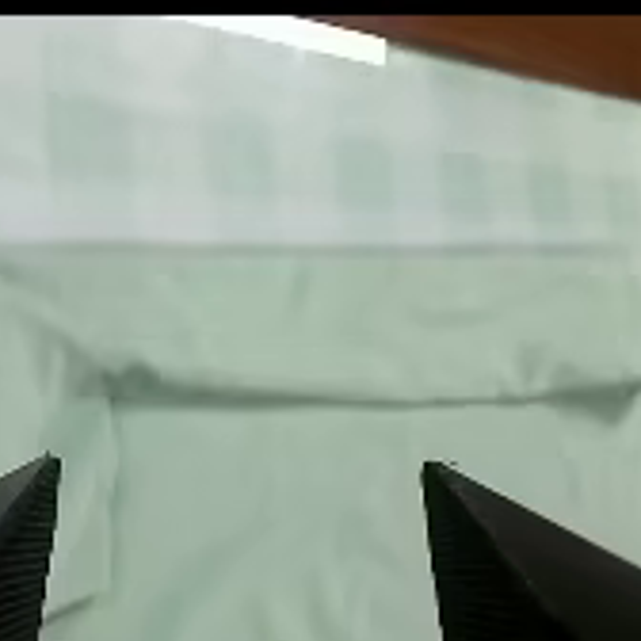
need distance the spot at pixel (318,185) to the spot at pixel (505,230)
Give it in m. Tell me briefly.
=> Approximately 0.131 m.
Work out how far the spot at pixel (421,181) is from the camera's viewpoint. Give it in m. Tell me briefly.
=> I'd estimate 0.496 m.
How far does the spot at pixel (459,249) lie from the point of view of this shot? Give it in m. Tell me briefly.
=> 0.505 m or so.
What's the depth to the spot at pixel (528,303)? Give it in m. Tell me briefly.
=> About 0.532 m from the camera.
